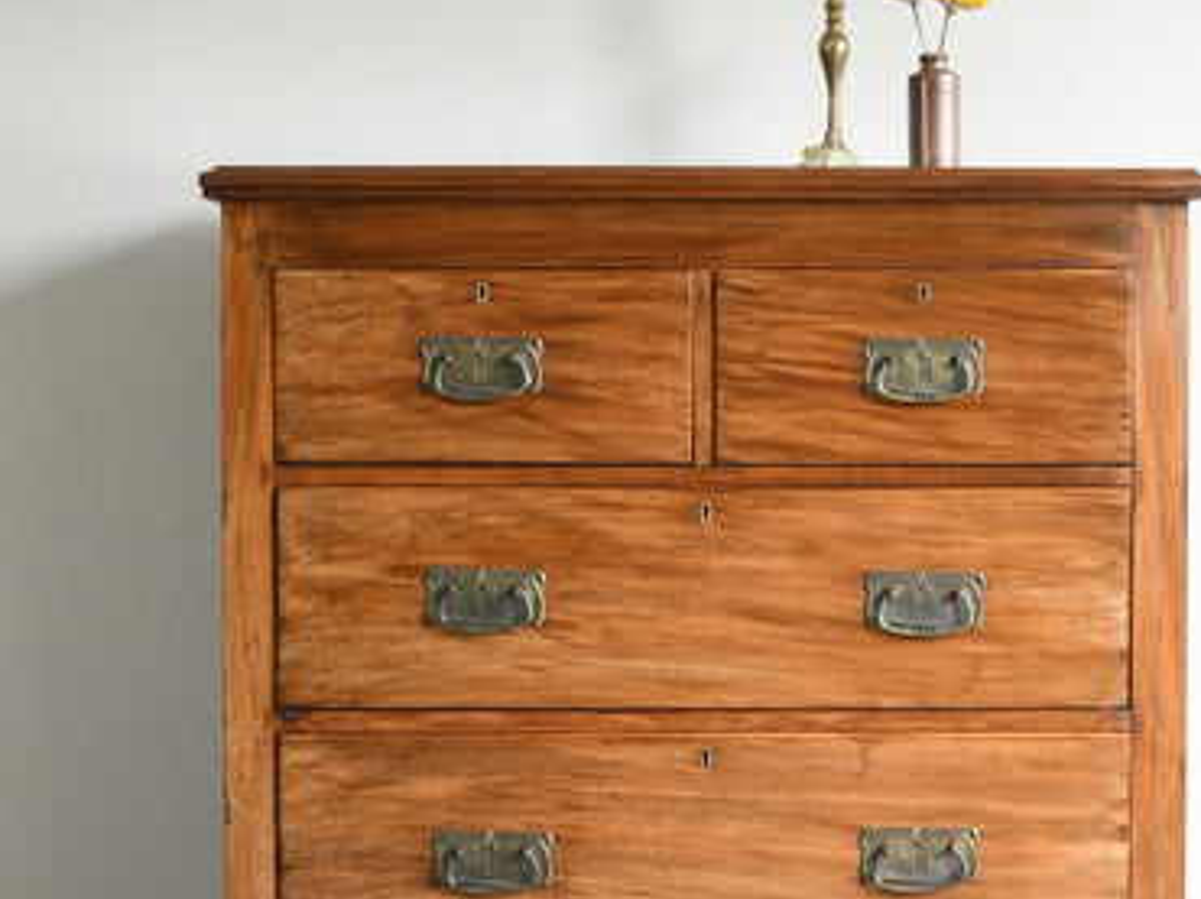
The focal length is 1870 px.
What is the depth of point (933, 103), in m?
2.40
